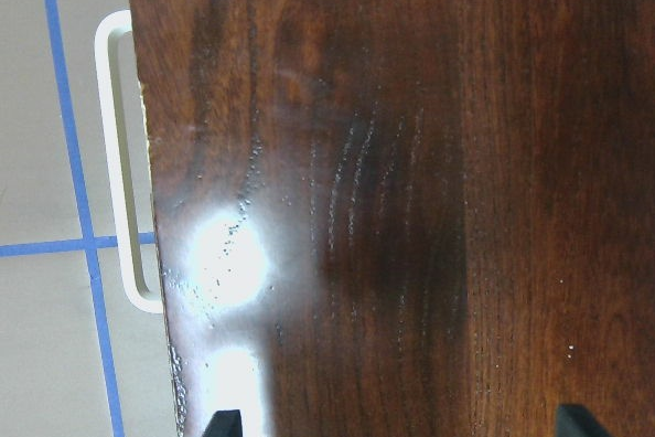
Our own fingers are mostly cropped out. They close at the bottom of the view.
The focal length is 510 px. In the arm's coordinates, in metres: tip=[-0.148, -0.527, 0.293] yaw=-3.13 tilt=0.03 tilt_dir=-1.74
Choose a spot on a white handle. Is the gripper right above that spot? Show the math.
White handle: pixel (116, 25)
Where the gripper would land: (381, 337)
Error right in the image ≈ -0.138 m
Error up in the image ≈ 0.165 m
Image right, in the arm's axes = (cos(yaw), sin(yaw)) = (cos(-3.13), sin(-3.13)) = (-1.000, -0.012)
Image up, in the arm's axes = (-sin(yaw), cos(yaw)) = (0.012, -1.000)
Move = error right × image right + error up × image up = -0.138 × (-1.000, -0.012) + 0.165 × (0.012, -1.000) = (0.140, -0.163) m
Target = tip + move = (-0.148, -0.527) + (0.140, -0.163) = (-0.008, -0.690) m
Length of the move = √(0.140² + (-0.163)²) = 0.215 m
Lined up (within 0.02 m)? 0.215 ≥ 0.02, so no
